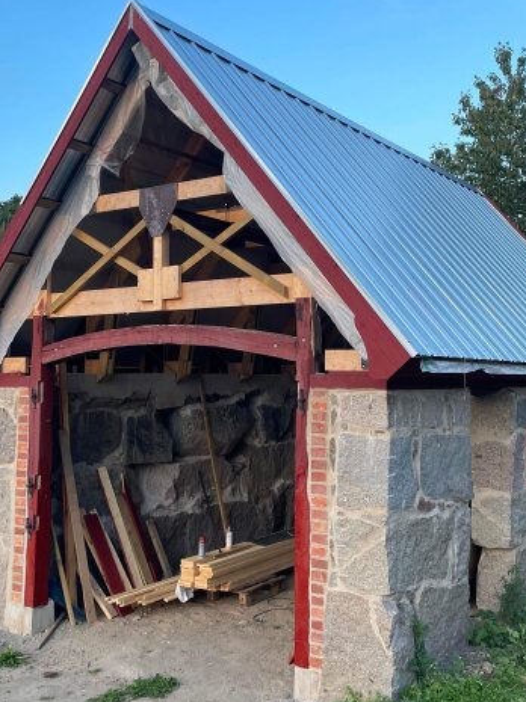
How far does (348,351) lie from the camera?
6266 millimetres

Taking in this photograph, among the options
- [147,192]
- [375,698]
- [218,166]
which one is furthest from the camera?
[218,166]

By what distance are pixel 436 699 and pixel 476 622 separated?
178 cm

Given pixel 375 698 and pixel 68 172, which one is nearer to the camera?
pixel 375 698

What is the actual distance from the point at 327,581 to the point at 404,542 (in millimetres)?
656

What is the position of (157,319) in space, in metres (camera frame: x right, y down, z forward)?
(-1.22, -0.37, 9.68)

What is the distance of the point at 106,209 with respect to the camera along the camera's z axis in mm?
7798

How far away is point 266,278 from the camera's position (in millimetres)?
6660

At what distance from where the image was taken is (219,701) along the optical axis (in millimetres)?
6694

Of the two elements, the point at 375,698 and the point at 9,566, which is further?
the point at 9,566

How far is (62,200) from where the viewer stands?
7.91 metres

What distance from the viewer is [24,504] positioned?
8.41 meters

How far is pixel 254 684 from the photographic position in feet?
23.1

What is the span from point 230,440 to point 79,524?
3038mm

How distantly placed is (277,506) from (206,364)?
2520mm

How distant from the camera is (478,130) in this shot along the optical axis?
20.2 meters

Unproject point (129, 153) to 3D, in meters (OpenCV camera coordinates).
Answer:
(-1.23, -1.83, 7.66)

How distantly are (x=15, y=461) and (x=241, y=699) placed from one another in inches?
133

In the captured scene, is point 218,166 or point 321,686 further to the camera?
point 218,166

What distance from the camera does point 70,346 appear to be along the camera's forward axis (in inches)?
315

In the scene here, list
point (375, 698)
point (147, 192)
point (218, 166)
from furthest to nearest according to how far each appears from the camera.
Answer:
point (218, 166), point (147, 192), point (375, 698)

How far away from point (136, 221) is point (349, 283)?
12.4 ft

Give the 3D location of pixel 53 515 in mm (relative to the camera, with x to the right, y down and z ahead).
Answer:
(-2220, 1744, 8982)
